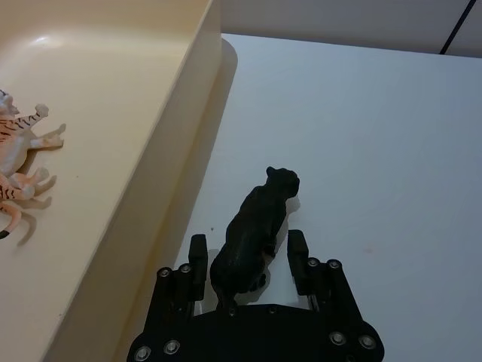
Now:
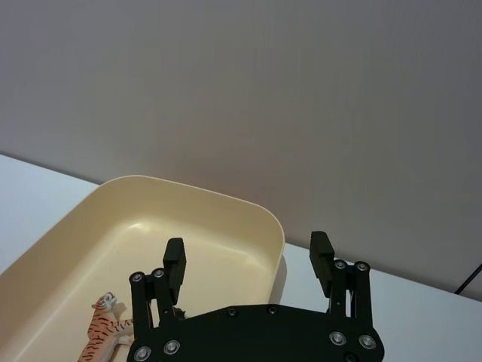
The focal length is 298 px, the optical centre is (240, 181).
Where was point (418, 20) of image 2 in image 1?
out of view
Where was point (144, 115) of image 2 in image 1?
out of view
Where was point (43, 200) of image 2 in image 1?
out of view
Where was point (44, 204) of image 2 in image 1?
out of view
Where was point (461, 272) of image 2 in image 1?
[445, 14]
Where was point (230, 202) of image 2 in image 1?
out of view
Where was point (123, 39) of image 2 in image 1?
out of view
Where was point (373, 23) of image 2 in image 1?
out of view
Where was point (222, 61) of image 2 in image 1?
out of view
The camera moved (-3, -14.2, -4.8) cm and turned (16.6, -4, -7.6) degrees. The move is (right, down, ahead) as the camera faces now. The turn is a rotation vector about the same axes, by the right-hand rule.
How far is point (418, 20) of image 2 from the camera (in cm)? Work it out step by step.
Same point in image 1: out of view, so can't triangulate
Depth ≈ 19.4 cm
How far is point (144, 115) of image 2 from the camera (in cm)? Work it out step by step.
Same point in image 1: out of view, so can't triangulate
Depth ≈ 35.4 cm
